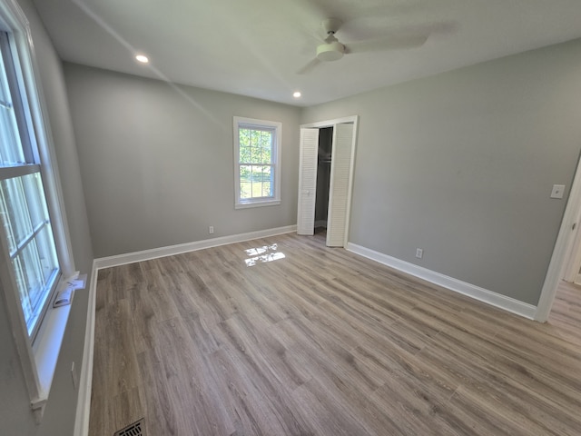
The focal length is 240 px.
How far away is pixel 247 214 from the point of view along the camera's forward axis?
4402mm

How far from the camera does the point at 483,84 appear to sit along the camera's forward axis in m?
2.47

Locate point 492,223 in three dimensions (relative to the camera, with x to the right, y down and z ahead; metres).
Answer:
(2.14, 0.06, 2.54)

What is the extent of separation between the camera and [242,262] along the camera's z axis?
3496 mm

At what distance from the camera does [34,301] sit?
117cm

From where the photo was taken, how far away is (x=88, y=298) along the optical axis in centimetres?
219

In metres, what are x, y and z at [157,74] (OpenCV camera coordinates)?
(-1.66, -1.80, 3.00)

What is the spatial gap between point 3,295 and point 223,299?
1968mm

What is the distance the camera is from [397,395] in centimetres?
155

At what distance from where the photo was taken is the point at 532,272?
92.5 inches

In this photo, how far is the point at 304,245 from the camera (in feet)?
14.2

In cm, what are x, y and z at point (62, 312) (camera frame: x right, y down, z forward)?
(-121, 50, 127)

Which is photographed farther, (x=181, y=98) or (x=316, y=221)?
(x=316, y=221)

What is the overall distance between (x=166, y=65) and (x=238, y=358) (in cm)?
311

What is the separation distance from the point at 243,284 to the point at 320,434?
1.75 metres

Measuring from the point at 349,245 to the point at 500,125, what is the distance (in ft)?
8.07

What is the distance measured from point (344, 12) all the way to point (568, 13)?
154 centimetres

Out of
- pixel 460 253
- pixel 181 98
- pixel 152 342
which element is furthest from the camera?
pixel 181 98

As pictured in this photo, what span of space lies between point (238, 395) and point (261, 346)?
425mm

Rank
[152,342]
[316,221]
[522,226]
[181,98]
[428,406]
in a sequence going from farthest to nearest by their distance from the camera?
[316,221] > [181,98] > [522,226] > [152,342] > [428,406]

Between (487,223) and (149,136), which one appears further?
(149,136)

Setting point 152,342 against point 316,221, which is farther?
point 316,221

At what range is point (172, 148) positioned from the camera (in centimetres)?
344
